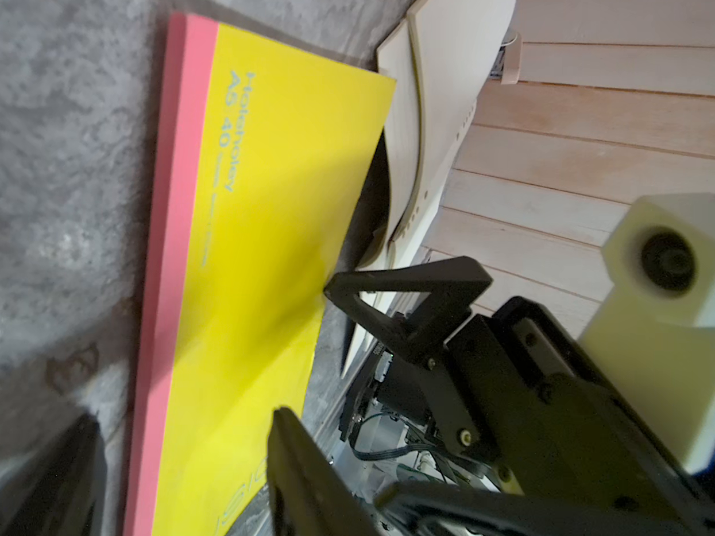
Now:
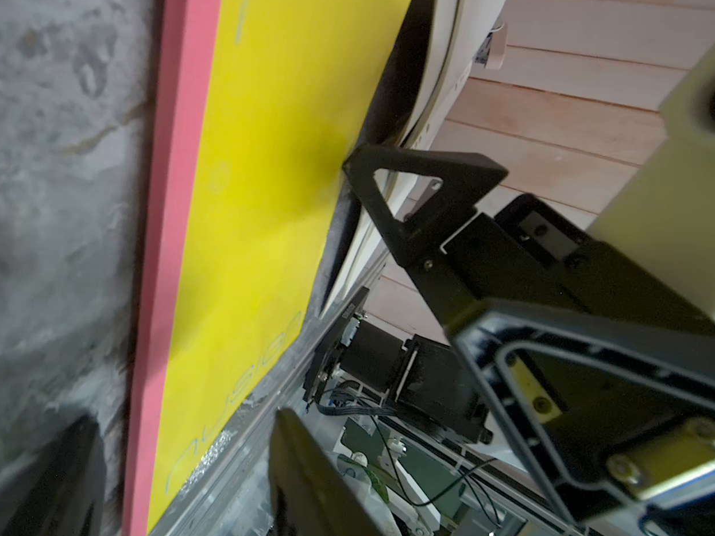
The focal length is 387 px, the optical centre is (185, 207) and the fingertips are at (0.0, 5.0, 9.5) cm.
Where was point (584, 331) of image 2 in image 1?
[486, 513]
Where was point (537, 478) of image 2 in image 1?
out of view
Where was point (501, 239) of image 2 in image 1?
[493, 346]
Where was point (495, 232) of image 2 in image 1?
[488, 337]
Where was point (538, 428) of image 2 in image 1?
out of view
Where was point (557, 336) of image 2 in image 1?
[462, 515]
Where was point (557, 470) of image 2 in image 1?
out of view
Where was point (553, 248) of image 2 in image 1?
[541, 362]
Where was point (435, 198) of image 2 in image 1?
[427, 302]
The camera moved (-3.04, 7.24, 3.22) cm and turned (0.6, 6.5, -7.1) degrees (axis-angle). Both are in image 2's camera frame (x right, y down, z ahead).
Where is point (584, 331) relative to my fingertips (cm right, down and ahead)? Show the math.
In image 1: (486, 513)
Lens distortion: small
With the camera's turn undone = (486, 513) rotated by (-0.6, -6.5, 7.1) degrees = (387, 528)
Shift in x = 387 - 584 = -197 px
Pixels from centre = 387 - 185 = 202 px
Depth = (focal length * move right - pixels from centre * move ahead) / shift = (387 * (-3.04) - 202 * 3.22) / (-197) = (-1176.48 - 650.44) / (-197) = -1826.92 / (-197) = 9.3 cm
Right of the camera ~ 9.6 cm
Down from the camera ~ 2.8 cm
From the fingertips = (right, down, depth) - fingertips = (9.6, 2.8, 9.3) - (0.0, 5.0, 9.5) = (9.6, -2.2, -0.2) cm
Would the fingertips close on that exact spot? no
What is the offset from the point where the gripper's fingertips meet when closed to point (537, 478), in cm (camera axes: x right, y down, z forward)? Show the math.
In image 1: out of view, so can't triangulate
Depth by eye ~ 11.7 cm
Right of the camera ~ 10.7 cm
Down from the camera ~ 7.7 cm
From the fingertips = (right, down, depth) - fingertips = (10.7, 7.7, 11.7) - (0.0, 5.0, 9.5) = (10.7, 2.7, 2.2) cm
Would the fingertips close on that exact spot? no
